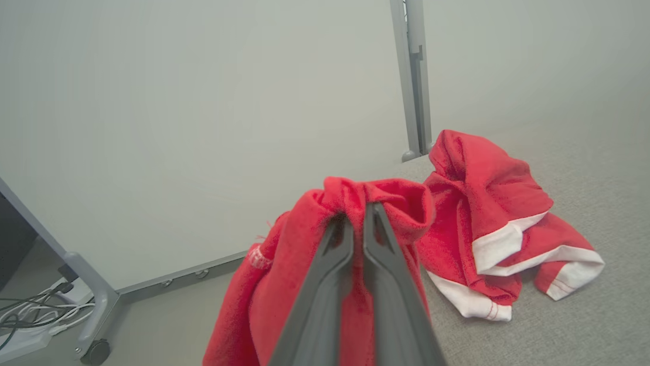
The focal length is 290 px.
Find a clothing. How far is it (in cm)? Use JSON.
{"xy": [497, 236], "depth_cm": 23.5}
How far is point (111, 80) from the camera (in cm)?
57.5
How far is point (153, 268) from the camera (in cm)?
81.2
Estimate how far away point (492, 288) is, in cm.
24.2
